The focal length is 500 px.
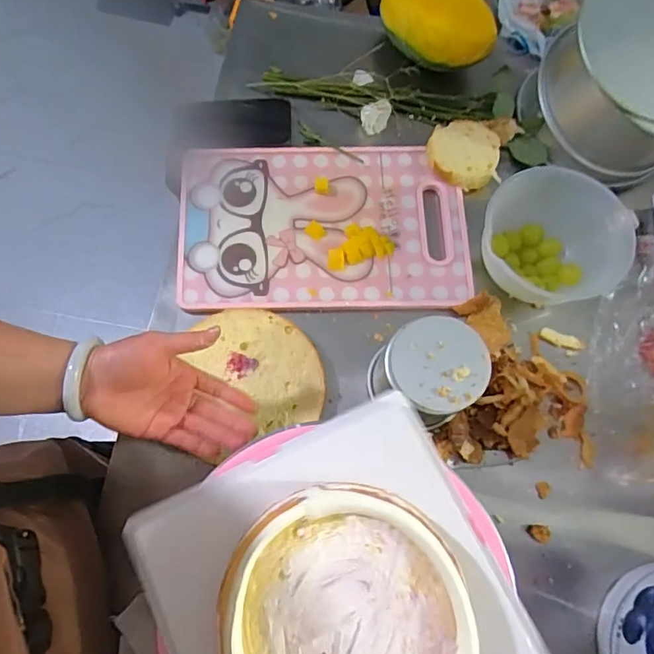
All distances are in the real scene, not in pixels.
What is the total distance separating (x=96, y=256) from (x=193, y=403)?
3.437ft

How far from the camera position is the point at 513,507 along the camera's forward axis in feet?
1.876

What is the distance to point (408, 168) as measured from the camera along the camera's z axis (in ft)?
2.214

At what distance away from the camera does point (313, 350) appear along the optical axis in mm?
575

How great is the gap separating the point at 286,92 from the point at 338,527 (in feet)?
1.902

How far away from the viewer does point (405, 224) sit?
65.1 centimetres

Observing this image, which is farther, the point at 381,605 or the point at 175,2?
the point at 175,2

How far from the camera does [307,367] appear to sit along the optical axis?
1.880 feet

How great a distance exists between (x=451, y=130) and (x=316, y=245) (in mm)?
242

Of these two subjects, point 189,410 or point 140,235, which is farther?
point 140,235

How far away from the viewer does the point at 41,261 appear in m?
1.363

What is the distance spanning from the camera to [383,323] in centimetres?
61.0

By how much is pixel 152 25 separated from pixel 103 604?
1.892 meters

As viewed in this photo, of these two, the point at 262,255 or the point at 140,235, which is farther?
the point at 140,235

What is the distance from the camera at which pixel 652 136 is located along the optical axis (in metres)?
0.631

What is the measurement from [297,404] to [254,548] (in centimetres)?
21.3

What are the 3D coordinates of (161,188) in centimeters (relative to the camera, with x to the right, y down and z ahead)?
(-43.2, -35.8, 128.8)

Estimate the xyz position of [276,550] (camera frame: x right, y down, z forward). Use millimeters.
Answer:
(-39, 170, 372)

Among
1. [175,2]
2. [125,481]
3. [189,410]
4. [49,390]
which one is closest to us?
[49,390]

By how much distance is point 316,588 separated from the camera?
36.6 centimetres

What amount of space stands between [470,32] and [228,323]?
20.14 inches

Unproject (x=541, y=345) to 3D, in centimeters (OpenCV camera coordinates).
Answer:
(26.3, 2.4, 63.8)

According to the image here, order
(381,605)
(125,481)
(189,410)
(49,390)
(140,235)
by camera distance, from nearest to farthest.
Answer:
(381,605) < (49,390) < (189,410) < (125,481) < (140,235)
